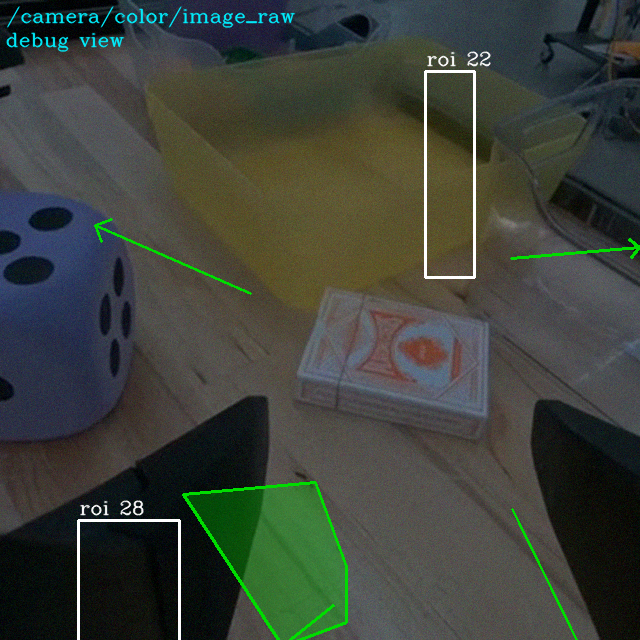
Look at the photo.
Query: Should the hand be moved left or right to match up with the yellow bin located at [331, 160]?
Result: Left.
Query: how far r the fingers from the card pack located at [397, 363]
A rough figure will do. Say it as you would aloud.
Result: One hundred seventy-five millimetres.
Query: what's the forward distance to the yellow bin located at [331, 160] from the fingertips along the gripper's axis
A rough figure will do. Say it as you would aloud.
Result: Three hundred seventy-four millimetres.
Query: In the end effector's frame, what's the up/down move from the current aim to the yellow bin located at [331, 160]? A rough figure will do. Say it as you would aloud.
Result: Thirteen millimetres up.
